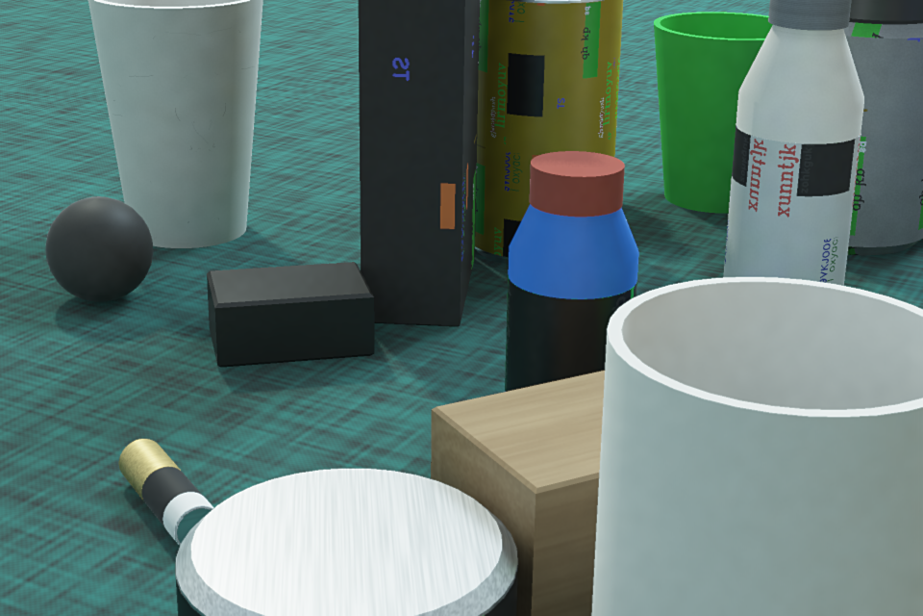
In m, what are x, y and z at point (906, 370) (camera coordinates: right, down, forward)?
(0.101, 0.014, 0.347)

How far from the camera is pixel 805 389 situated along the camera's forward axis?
14.42 inches

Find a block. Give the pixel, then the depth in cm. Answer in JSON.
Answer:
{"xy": [289, 314], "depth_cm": 56.3}

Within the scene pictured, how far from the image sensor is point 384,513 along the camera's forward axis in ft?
1.287

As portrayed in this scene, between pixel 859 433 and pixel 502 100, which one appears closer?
pixel 859 433

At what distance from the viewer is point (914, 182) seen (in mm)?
684

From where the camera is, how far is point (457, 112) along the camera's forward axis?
0.575 m

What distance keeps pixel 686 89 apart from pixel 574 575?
0.387 metres

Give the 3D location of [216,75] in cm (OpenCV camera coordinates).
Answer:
(-10.6, -10.1, 66.1)

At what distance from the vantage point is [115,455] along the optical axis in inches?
19.59

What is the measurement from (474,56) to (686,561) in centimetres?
35.2

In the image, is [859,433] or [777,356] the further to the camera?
[777,356]

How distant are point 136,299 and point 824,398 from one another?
34.6 centimetres

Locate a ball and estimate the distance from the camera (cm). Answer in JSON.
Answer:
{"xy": [99, 249], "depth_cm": 60.2}

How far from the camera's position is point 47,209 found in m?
0.742

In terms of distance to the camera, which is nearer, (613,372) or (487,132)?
(613,372)

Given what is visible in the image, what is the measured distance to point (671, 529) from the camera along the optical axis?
1.019ft

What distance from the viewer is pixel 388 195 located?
58.9cm

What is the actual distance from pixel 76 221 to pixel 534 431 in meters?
0.268
